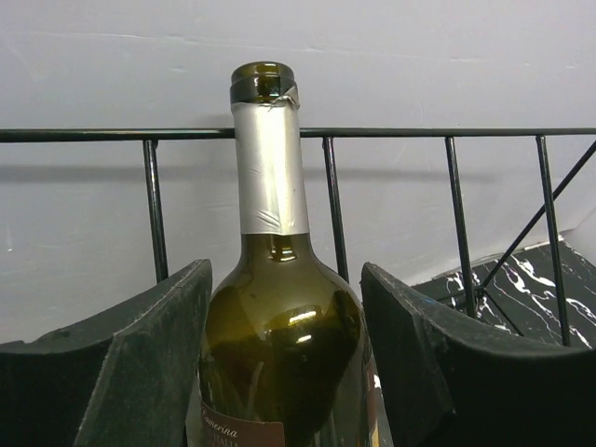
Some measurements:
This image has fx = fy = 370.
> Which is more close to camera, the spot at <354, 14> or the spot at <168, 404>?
The spot at <168, 404>
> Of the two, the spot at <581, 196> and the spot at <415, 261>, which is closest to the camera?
The spot at <415, 261>
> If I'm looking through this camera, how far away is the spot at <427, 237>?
37.0 centimeters
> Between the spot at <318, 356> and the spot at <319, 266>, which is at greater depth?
The spot at <319, 266>
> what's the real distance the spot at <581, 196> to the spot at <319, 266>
52.5 centimeters
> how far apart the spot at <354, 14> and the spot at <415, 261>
27.8 centimeters
